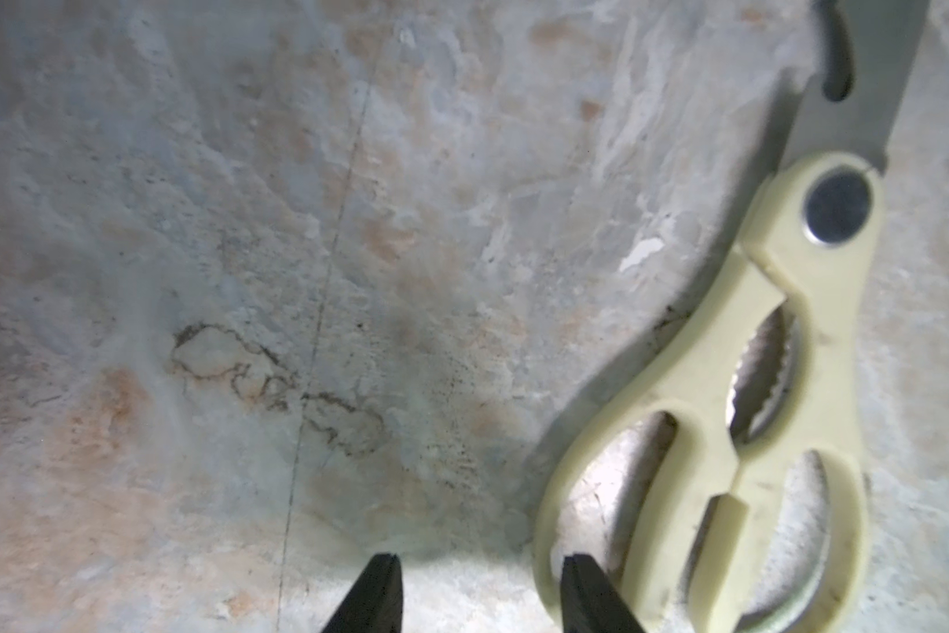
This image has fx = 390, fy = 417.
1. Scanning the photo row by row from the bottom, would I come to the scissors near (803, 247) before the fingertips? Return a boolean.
False
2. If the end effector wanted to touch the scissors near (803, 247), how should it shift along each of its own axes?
7.2 centimetres to the right, then 6.9 centimetres up, then 2.6 centimetres forward
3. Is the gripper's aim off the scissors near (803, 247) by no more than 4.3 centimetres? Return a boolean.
False
